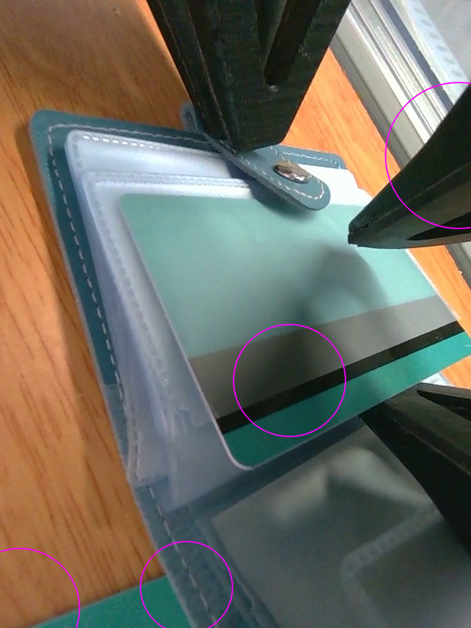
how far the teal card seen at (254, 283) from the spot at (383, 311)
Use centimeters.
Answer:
3.7
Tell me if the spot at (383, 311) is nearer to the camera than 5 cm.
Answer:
No.
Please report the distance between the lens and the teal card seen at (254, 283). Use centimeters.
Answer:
7.7
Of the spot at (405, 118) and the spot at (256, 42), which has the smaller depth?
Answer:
spot at (256, 42)
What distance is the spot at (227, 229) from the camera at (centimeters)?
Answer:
8.1
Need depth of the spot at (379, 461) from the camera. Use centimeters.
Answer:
8.6
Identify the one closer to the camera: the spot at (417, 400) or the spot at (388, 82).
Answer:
spot at (417, 400)
